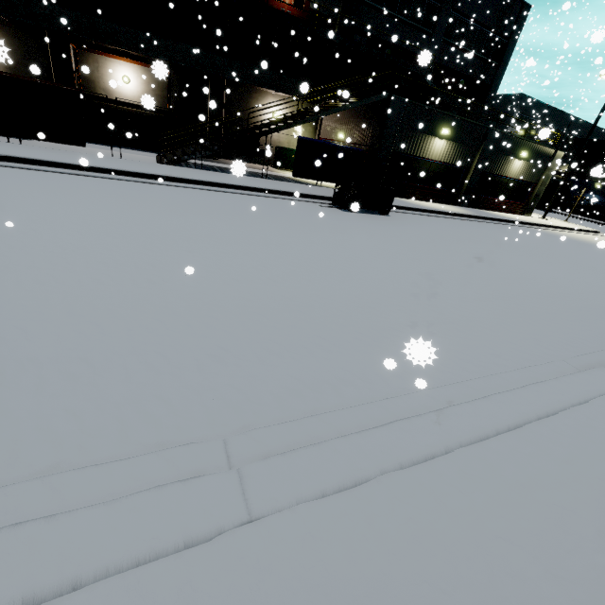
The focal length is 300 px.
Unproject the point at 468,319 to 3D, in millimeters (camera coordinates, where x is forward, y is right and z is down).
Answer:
(5324, 2920, 308)

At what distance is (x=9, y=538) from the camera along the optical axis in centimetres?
144

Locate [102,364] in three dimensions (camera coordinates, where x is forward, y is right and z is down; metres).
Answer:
(2.89, -1.91, 0.59)

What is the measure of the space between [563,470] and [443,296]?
13.2ft

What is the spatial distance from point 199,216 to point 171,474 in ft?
23.3

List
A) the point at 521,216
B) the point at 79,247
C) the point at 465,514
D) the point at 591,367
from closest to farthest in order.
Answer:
the point at 465,514 → the point at 591,367 → the point at 79,247 → the point at 521,216

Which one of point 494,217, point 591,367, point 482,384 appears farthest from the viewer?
point 494,217

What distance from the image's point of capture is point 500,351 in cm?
455

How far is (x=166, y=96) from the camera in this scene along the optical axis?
18.6 m

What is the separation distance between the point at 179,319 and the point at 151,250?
234cm

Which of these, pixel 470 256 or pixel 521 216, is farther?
pixel 521 216

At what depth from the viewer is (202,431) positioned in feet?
8.05

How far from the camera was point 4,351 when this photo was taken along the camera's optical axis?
2809 mm

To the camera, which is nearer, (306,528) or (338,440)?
(306,528)

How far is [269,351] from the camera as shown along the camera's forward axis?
3543 millimetres

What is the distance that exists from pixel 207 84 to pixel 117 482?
23.2 meters

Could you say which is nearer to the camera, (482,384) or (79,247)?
(482,384)

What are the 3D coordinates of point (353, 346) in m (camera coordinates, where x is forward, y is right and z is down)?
(3.95, 0.66, 0.57)

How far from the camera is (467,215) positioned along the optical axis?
17.7 meters

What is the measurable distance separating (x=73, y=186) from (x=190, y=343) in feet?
25.8

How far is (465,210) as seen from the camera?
64.5ft

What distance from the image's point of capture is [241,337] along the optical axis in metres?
3.67

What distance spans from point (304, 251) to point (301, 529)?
5.81 m
